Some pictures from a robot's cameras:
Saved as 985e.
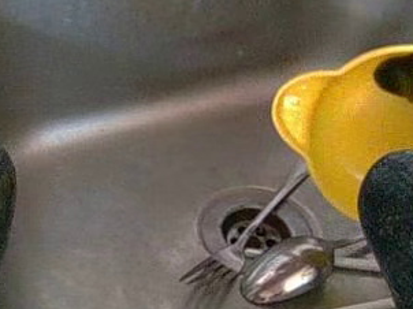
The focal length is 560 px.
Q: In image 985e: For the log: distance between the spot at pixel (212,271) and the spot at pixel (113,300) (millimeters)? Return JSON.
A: {"answer_mm": 70}
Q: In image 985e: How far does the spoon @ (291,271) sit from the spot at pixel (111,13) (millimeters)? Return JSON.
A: {"answer_mm": 221}
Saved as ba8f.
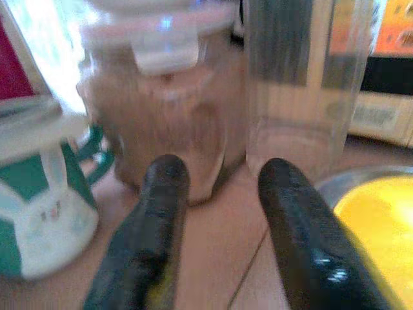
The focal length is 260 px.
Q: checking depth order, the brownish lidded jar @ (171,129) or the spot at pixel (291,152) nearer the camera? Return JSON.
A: {"answer": "brownish lidded jar @ (171,129)"}
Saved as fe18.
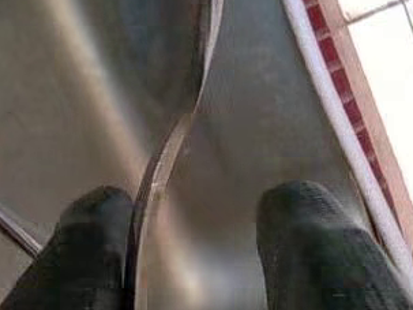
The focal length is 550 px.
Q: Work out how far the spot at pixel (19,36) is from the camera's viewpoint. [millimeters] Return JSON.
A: {"answer_mm": 322}
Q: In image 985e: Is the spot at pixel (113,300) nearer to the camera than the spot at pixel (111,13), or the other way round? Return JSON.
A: {"answer": "spot at pixel (113,300)"}
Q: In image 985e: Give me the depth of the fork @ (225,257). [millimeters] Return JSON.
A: {"answer_mm": 379}
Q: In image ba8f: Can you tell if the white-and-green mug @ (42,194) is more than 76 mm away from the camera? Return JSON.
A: {"answer": true}
